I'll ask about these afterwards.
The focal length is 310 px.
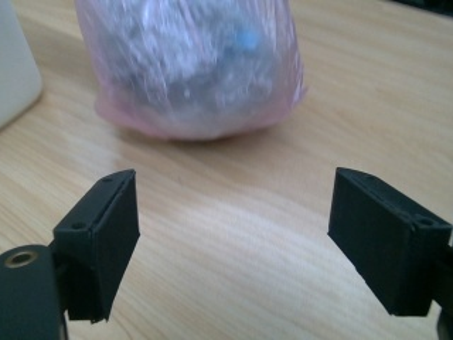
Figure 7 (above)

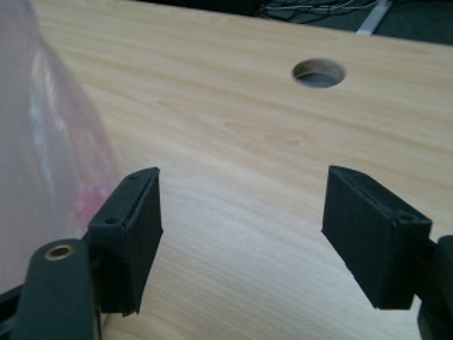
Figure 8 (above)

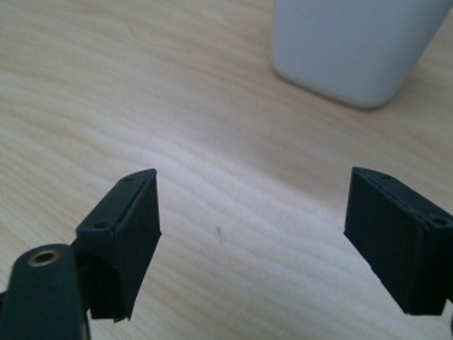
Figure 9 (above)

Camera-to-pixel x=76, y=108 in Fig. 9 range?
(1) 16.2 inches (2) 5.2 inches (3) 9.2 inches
3
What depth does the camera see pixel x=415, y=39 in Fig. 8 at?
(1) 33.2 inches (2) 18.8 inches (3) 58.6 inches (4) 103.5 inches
3
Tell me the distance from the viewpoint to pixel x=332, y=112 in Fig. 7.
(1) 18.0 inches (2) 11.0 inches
2
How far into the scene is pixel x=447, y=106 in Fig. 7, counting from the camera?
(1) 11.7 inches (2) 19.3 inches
1
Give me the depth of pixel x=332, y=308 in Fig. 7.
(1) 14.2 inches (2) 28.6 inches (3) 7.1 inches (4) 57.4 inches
3
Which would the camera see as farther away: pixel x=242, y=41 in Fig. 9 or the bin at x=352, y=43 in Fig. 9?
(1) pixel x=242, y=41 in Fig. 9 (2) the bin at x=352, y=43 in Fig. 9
1
